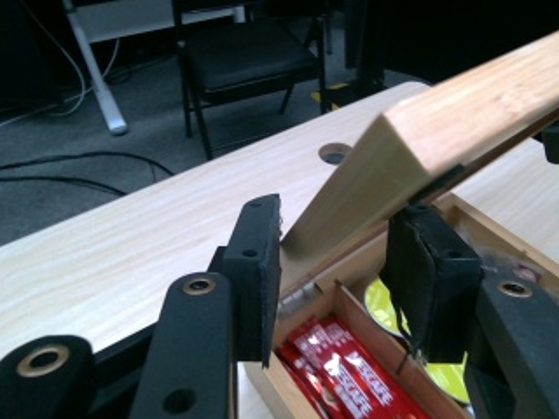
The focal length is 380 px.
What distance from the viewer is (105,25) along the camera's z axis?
1704 mm

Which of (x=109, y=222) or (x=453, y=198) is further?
(x=109, y=222)

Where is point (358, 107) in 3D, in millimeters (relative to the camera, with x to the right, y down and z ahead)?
(125, -160, 588)

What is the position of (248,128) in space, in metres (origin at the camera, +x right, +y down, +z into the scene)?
(-0.131, -0.354, 1.668)

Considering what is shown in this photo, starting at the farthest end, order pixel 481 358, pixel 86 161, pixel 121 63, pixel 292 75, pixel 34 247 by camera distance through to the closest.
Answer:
pixel 121 63
pixel 86 161
pixel 292 75
pixel 34 247
pixel 481 358

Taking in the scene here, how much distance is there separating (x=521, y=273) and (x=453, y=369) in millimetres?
105

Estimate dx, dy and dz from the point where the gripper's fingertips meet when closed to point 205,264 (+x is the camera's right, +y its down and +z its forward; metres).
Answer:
(-0.091, 0.048, 0.272)

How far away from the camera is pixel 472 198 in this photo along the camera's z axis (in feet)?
1.43

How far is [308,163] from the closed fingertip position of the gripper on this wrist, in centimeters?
38.7

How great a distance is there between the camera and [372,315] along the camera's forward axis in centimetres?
25.4

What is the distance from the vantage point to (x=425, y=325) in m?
0.08

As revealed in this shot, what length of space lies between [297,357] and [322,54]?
111.6 centimetres

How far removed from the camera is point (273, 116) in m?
1.73

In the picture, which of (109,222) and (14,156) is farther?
(14,156)

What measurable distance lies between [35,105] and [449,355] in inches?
84.31

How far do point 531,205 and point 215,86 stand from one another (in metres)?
0.91

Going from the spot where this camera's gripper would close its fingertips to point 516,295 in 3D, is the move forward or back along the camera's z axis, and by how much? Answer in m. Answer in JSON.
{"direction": "back", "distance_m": 0.047}

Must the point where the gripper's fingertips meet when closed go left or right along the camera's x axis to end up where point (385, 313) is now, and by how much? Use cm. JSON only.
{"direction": "right", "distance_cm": 5.5}

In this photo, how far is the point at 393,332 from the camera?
24.4 cm

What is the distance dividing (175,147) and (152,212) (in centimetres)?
119.8

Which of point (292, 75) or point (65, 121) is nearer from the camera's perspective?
point (292, 75)

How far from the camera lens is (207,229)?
1.375 feet

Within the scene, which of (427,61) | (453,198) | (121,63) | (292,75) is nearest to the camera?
(453,198)

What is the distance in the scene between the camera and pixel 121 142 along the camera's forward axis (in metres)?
1.62

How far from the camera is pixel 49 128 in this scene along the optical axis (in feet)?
5.57

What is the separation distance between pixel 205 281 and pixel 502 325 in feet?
0.17

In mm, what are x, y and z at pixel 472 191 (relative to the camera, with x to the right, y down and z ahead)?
(235, -22, 447)
